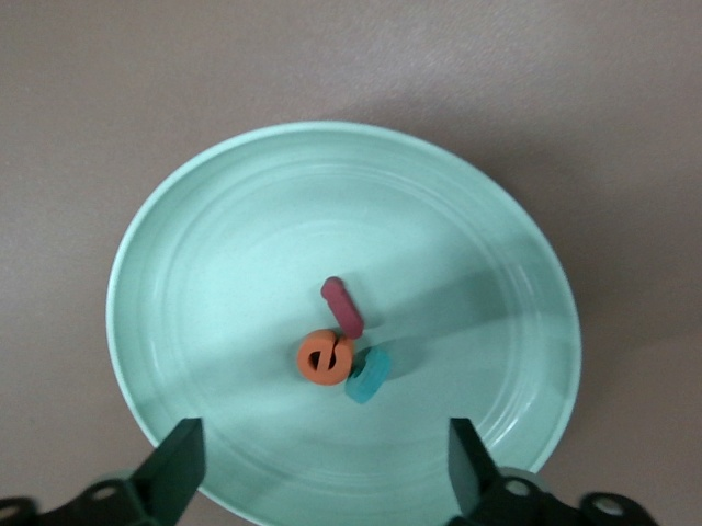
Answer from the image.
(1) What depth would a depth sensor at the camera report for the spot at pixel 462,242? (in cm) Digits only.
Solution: 16.8
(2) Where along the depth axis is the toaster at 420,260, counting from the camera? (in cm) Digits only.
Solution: Not visible
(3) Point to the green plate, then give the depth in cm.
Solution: 273,241, 18.2 cm
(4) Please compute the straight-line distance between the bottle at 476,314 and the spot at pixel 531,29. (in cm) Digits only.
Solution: Not in view
